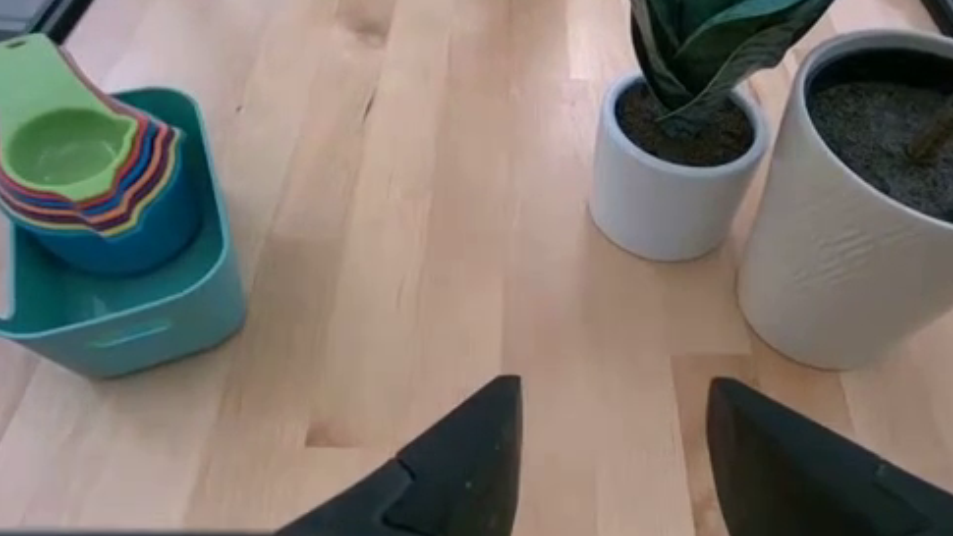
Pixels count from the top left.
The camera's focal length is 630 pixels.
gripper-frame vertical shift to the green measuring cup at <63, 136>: 2.3 cm up.
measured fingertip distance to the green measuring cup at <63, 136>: 33.9 cm.
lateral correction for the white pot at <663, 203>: Right.
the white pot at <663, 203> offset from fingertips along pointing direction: 25.5 cm.
